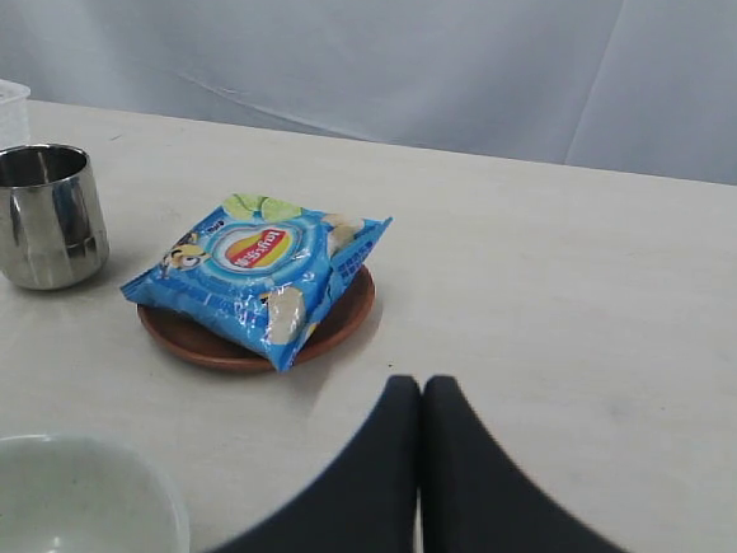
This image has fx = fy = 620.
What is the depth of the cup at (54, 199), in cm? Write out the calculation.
Actual size ≈ 10.4 cm
Edges: (54, 144), (54, 287)
Apparent size = 287 − 144 = 143 px
Depth = focal length × actual size / apparent size = 620 × 10.4 / 143 = 45.1 cm
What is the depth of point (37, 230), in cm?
41.2
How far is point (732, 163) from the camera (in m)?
0.91
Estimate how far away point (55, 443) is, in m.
0.27
